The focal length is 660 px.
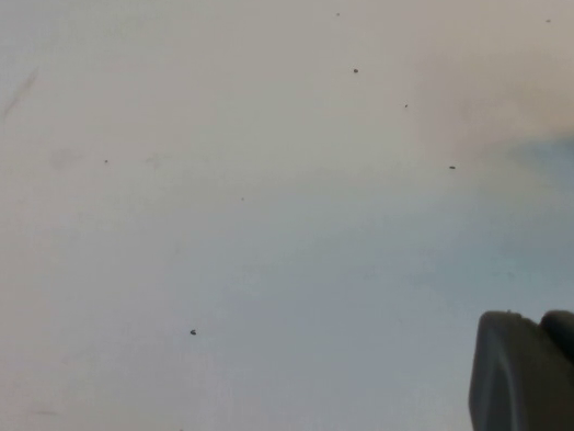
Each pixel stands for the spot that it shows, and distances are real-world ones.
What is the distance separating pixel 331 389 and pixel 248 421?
37mm

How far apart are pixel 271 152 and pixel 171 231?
0.251 ft

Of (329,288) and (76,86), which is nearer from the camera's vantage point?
(329,288)

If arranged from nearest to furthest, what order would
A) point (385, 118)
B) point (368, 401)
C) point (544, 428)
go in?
1. point (544, 428)
2. point (368, 401)
3. point (385, 118)

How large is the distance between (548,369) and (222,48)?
0.410m

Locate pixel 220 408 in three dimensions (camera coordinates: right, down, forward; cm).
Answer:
(-2.8, 8.0, 27.5)

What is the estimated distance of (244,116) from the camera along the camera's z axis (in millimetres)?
409

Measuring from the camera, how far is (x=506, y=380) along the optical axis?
0.298 ft

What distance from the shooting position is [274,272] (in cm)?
32.1

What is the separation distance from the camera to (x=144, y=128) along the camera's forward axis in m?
0.414

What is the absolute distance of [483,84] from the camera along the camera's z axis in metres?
0.400

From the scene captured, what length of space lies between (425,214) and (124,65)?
253 mm

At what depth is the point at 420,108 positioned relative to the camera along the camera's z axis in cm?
39.3

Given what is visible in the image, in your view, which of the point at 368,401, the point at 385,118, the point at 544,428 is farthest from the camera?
the point at 385,118

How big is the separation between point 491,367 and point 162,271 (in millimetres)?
246

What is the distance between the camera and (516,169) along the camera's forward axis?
0.349m

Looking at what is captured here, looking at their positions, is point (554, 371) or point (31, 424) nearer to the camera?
point (554, 371)

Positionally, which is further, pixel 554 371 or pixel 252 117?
pixel 252 117

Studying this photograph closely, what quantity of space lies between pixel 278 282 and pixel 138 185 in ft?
0.369

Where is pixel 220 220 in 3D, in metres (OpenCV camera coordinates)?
(-0.035, 0.003, 0.349)

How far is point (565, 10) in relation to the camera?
44.4cm

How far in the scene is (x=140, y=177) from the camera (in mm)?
382

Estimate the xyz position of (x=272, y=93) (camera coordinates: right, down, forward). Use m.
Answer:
(-0.009, -0.078, 0.423)
